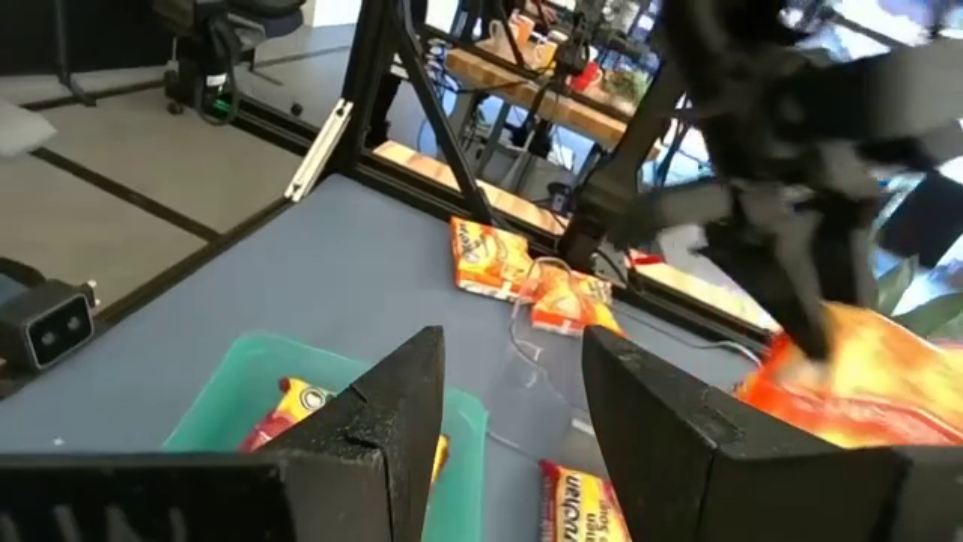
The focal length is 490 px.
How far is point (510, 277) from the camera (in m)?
0.589
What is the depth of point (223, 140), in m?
2.327
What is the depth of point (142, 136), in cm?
211.9
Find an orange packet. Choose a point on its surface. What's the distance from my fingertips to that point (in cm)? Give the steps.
Where the fingertips would meet: at (525, 351), depth ~ 10.9 cm
Orange packet: at (489, 250), depth ~ 61.3 cm
Ahead = object depth - fingertip depth = 61.3 - 10.9 = 50.4 cm
Right of the fingertips ~ 0.5 cm
Down from the fingertips ~ -4.0 cm
Distance = sqrt(ahead**2 + right**2 + down**2) = sqrt(50.4**2 + 0.5**2 + (-4.0)**2) = 50.6 cm
